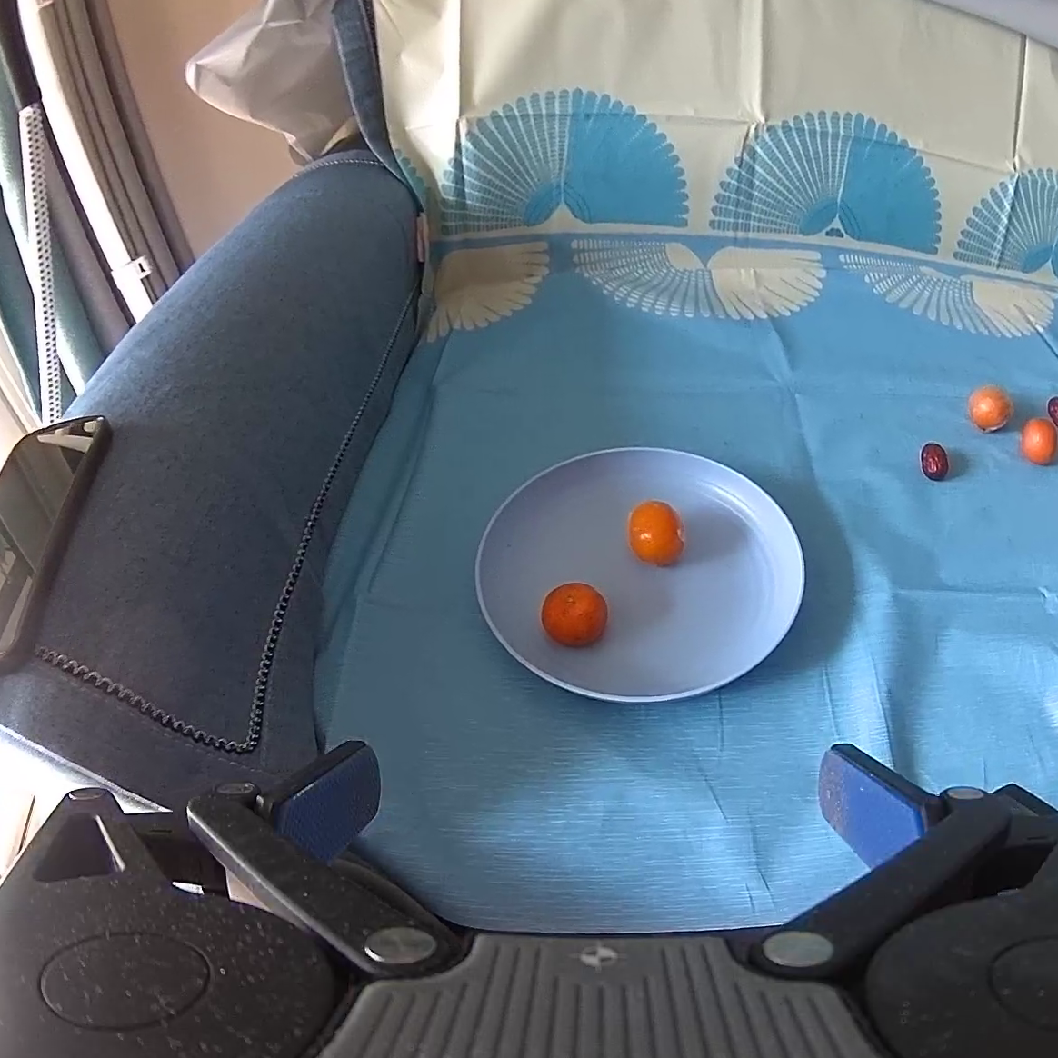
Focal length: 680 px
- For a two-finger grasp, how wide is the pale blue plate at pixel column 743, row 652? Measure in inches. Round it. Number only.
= 8
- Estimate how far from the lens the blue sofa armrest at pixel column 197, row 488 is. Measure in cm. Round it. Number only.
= 32
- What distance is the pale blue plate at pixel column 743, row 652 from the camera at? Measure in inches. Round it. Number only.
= 15
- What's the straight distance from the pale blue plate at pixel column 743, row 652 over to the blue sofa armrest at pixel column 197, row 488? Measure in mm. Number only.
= 319
